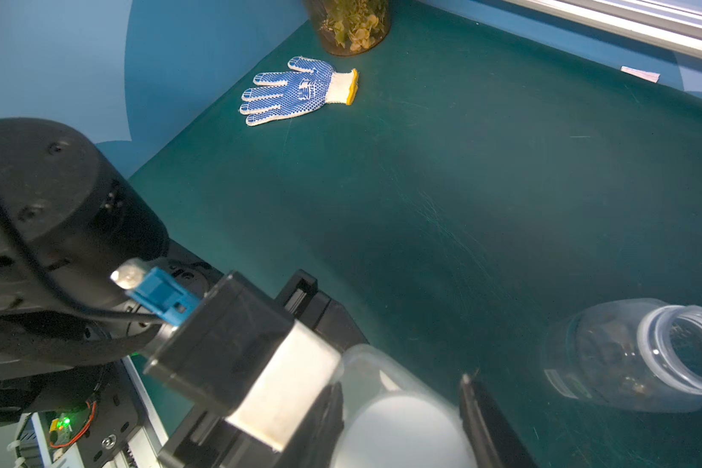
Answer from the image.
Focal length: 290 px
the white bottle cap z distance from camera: 7.2 cm
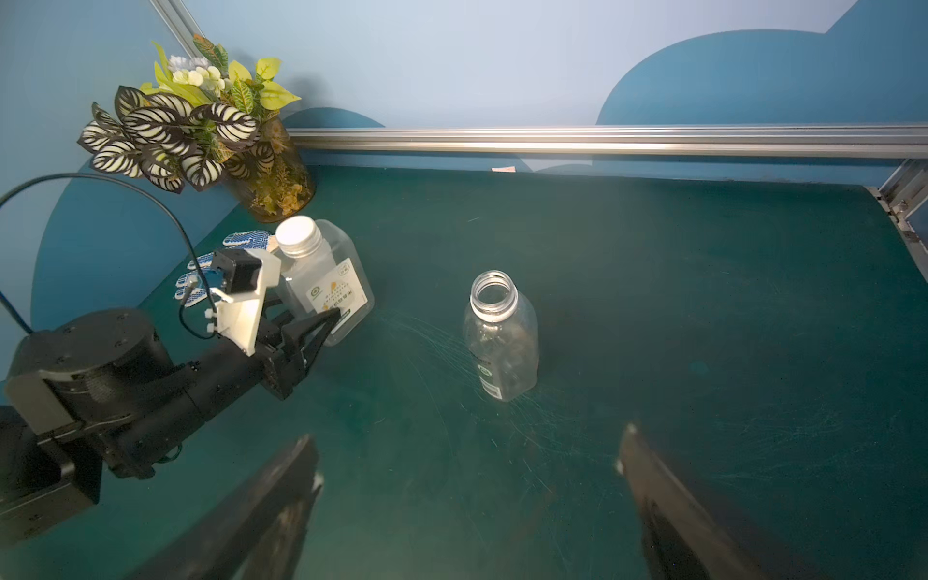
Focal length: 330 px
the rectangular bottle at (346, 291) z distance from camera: 40.1 cm
